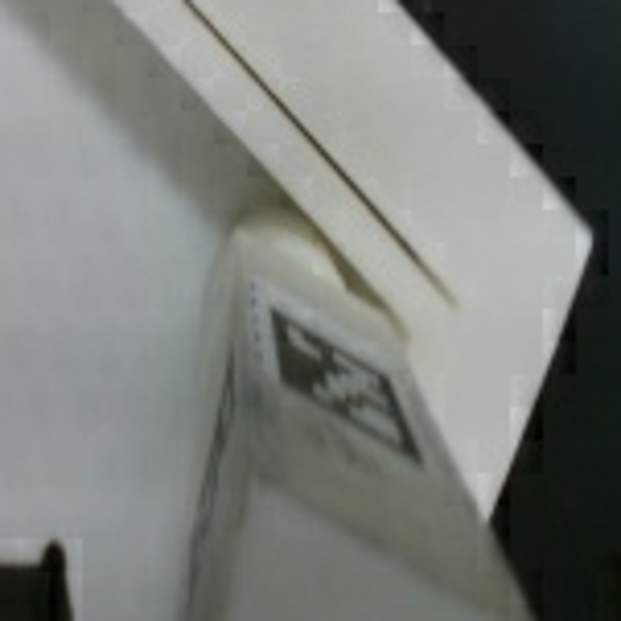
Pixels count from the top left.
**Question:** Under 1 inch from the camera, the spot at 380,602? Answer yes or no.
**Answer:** No.

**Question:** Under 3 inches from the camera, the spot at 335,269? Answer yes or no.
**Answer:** No.

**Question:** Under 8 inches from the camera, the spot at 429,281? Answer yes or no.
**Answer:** Yes.

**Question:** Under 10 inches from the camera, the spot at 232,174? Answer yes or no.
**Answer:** Yes.

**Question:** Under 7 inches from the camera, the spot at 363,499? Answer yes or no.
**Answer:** Yes.

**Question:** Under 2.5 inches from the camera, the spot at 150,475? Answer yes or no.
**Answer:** No.

